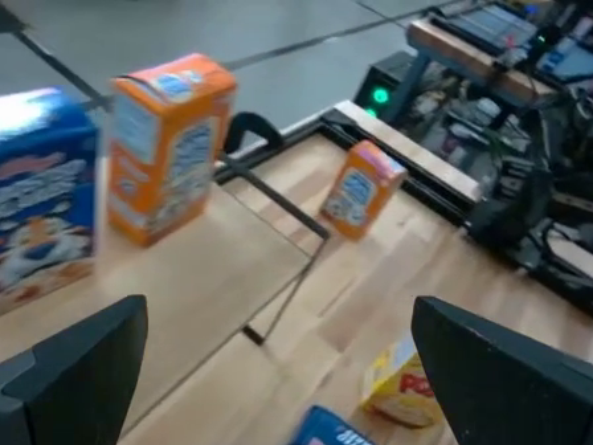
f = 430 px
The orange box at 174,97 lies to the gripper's left.
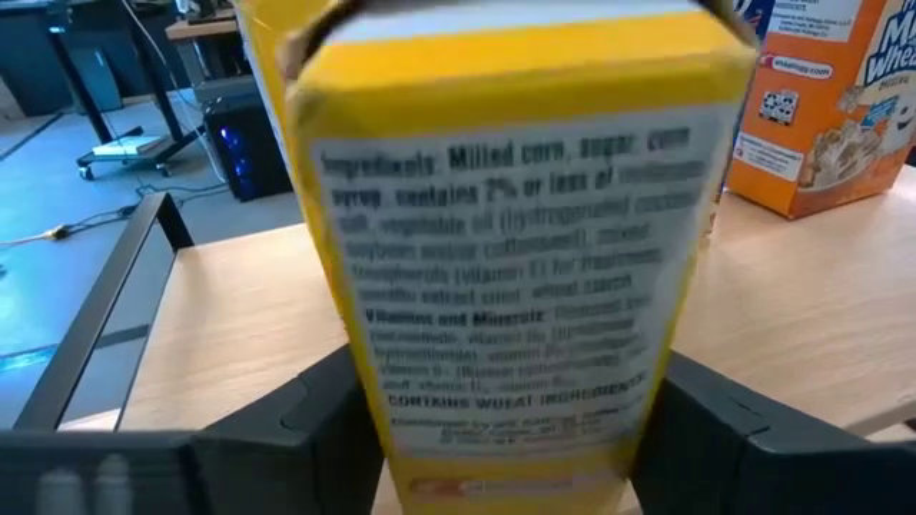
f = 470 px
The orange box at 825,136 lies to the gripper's right.
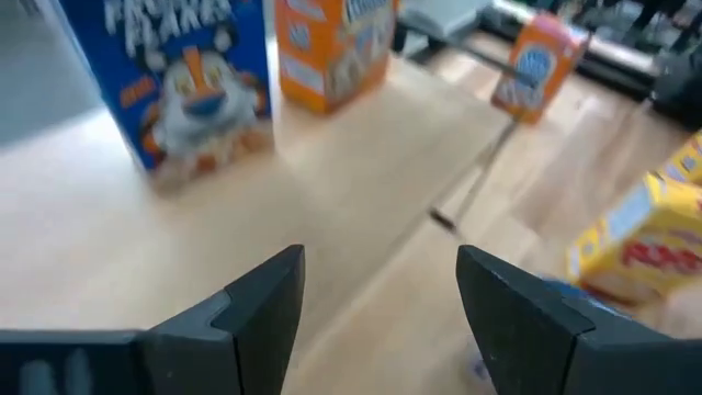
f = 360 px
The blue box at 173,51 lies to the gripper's left.
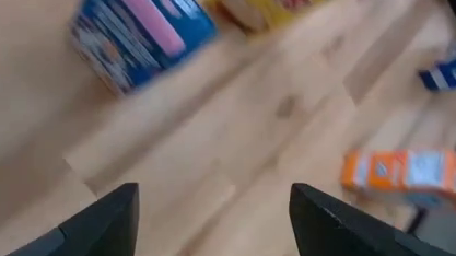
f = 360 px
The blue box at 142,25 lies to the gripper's left.
